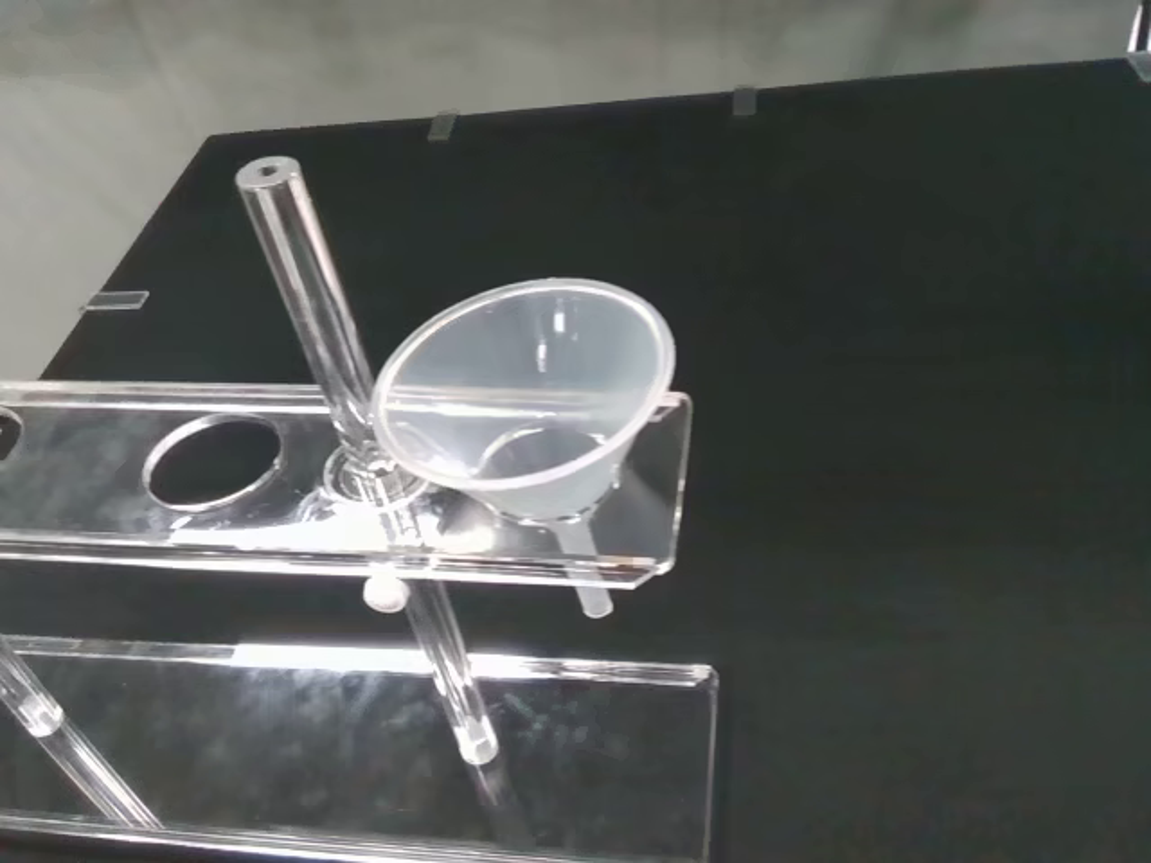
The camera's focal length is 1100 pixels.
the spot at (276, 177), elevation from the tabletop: 27.7 cm
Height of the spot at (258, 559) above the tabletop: 17.4 cm
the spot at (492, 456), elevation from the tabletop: 18.1 cm
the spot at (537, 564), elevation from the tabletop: 17.3 cm
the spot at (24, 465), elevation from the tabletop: 18.1 cm
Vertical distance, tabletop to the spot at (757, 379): 0.0 cm
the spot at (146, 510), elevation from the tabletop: 18.0 cm
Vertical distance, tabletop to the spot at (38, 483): 18.1 cm
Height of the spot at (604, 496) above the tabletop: 17.7 cm
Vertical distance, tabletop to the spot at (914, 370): 0.0 cm
